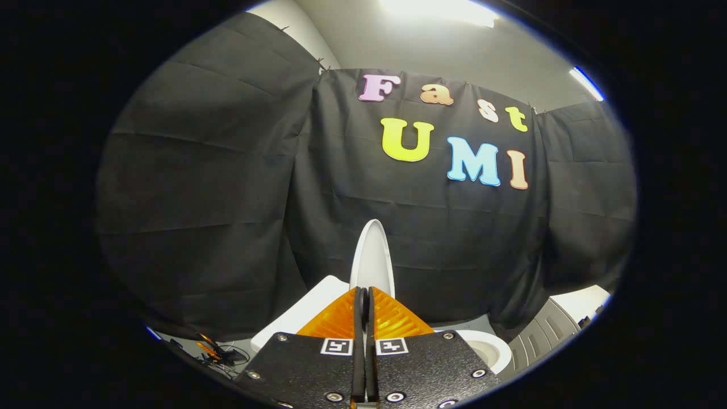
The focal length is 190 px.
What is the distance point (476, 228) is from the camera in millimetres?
979

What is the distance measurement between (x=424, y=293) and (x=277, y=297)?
85.5 cm

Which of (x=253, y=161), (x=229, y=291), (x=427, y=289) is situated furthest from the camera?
(x=427, y=289)

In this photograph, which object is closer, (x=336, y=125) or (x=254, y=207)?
(x=254, y=207)

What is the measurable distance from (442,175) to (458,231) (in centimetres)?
38.6

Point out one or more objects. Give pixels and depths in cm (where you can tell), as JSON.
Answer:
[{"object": "white toilet lid", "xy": [371, 255]}, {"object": "white toilet tank", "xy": [301, 313], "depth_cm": 29.6}]

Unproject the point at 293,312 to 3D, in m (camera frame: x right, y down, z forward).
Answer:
(-0.145, 0.222, 0.286)

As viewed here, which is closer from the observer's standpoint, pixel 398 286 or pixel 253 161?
pixel 253 161

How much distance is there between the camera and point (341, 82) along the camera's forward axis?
1039 mm

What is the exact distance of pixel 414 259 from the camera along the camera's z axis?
3.295 ft

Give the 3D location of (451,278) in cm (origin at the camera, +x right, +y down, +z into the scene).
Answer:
(49.9, 46.7, 99.3)

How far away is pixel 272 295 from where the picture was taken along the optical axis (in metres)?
0.769

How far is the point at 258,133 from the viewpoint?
659 millimetres

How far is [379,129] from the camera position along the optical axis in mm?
1055

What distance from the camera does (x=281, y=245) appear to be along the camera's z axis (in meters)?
0.892

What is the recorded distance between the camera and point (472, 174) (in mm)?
987

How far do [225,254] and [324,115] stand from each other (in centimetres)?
101.6

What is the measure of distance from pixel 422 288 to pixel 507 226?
0.717 meters
